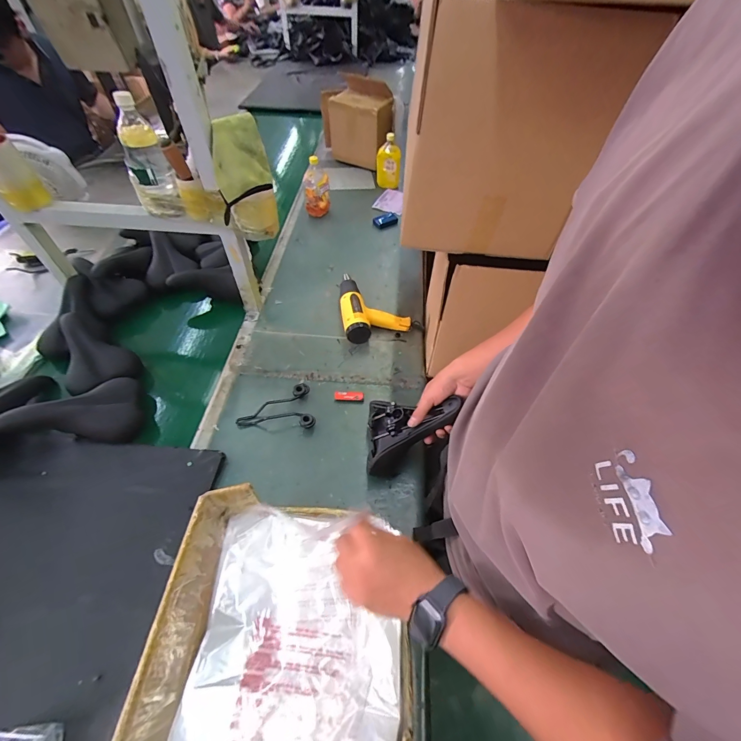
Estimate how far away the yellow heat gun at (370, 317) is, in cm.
103.8
